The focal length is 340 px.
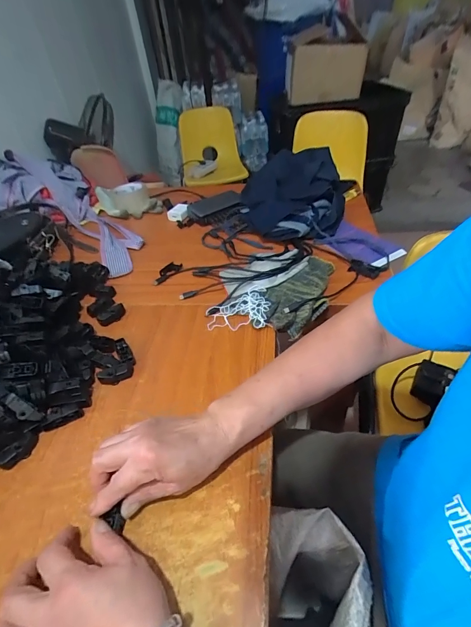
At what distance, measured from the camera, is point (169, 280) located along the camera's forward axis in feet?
2.085

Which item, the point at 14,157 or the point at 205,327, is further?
the point at 14,157

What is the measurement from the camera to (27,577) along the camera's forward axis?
294mm

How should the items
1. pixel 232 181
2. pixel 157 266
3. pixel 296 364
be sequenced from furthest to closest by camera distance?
pixel 232 181 > pixel 157 266 > pixel 296 364

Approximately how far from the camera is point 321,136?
5.043ft

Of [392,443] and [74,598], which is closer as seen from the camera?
[74,598]

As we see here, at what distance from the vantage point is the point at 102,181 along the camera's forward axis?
5.587 ft

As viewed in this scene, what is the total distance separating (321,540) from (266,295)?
33.3 centimetres

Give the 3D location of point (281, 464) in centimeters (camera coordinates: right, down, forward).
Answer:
(6.2, 20.3, 46.1)

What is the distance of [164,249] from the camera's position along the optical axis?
2.339 ft

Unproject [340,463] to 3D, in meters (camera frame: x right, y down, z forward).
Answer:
(0.139, 0.197, 0.452)

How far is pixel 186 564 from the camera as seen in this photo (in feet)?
1.028

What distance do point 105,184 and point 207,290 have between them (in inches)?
56.06

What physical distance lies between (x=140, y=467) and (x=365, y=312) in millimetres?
287

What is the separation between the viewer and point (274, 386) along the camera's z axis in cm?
37.0

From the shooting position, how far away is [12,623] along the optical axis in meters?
0.260

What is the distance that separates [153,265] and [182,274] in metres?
0.073

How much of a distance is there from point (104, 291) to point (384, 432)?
61.8cm

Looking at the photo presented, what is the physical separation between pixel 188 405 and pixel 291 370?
5.69 inches

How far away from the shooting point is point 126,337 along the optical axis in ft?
1.750

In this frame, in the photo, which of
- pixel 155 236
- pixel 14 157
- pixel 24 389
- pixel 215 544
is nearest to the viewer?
pixel 215 544

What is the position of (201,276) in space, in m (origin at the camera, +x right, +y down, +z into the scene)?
(-0.062, -0.068, 0.634)
